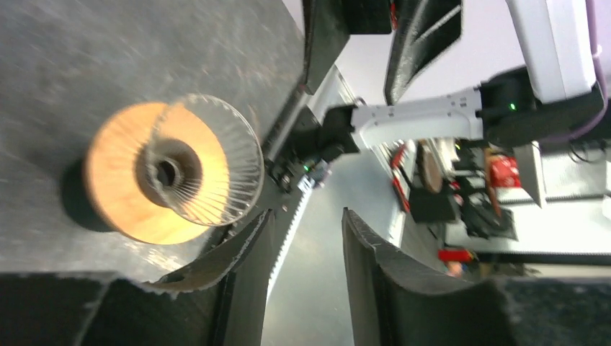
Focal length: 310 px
The fingertips would draw even with the round wooden collar near (147, 221) after a forward move of 0.045 m.
The arm's lateral step to align the jaws with the round wooden collar near (147, 221) is 0.126 m left.
